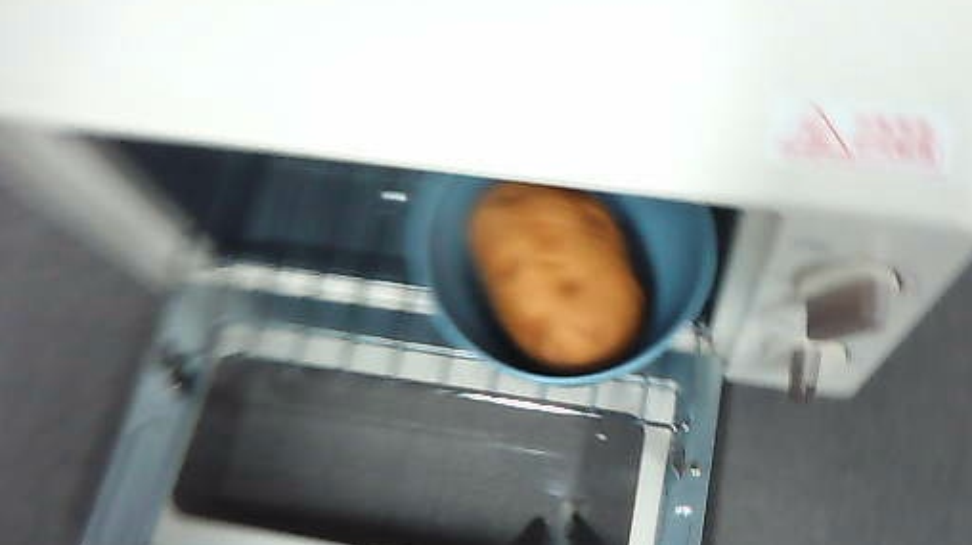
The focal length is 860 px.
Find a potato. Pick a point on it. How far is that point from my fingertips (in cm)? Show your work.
Where the fingertips would meet: pixel (563, 536), depth ≈ 13.4 cm
Potato: pixel (552, 253), depth ≈ 34.0 cm
Forward = object depth - fingertip depth = 34.0 - 13.4 = 20.6 cm
Right of the fingertips ≈ -0.5 cm
Down from the fingertips ≈ -7.2 cm
Distance = √(forward² + right² + down²) = √(20.6² + (-0.5)² + (-7.2)²) = 21.8 cm
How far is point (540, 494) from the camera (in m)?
0.457
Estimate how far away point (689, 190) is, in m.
0.278
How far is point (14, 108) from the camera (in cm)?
30.0
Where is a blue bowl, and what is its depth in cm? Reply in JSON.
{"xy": [670, 238], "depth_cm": 35.7}
